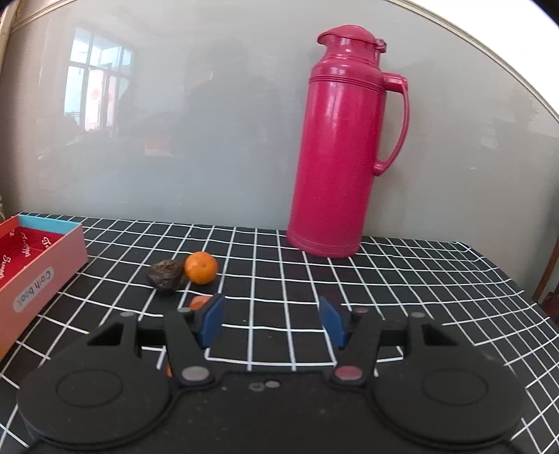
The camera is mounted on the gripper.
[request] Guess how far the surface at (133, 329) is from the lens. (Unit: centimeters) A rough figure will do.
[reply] 7 centimeters
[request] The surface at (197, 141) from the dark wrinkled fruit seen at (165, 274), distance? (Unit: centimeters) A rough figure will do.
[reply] 27 centimeters
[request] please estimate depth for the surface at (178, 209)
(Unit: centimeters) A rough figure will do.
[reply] 48 centimeters
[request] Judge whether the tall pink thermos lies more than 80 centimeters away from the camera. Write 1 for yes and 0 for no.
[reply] 0
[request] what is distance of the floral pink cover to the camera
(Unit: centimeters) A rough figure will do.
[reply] no floral pink cover visible
